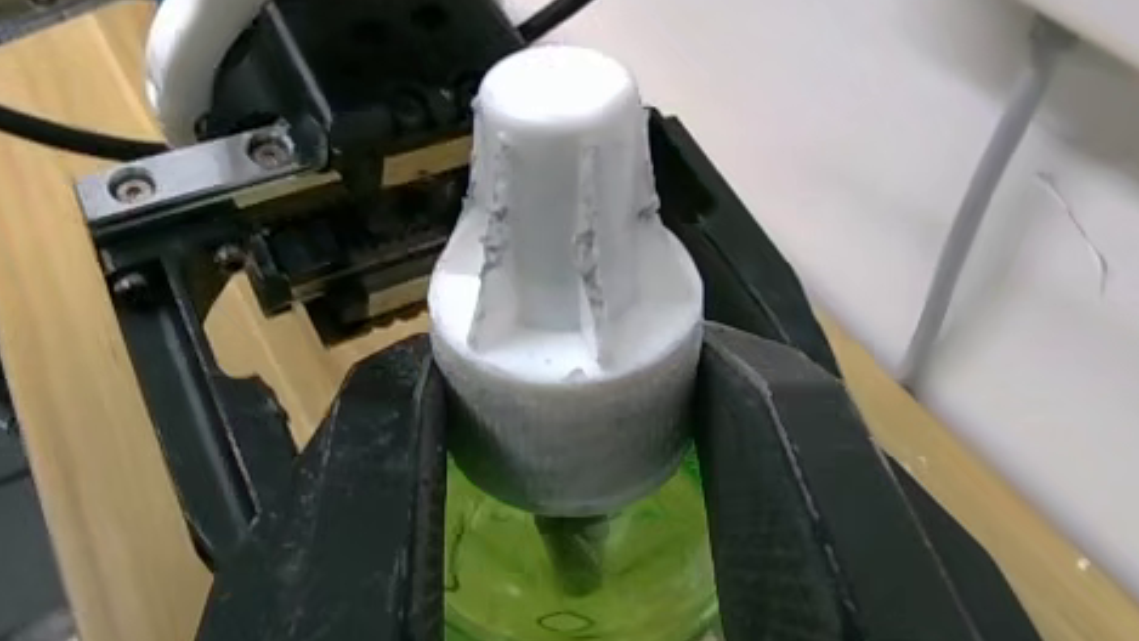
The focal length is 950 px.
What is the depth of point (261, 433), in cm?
12.1
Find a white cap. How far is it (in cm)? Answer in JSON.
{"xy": [564, 287], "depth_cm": 8.4}
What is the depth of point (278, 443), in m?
0.121
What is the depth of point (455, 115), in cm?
13.8
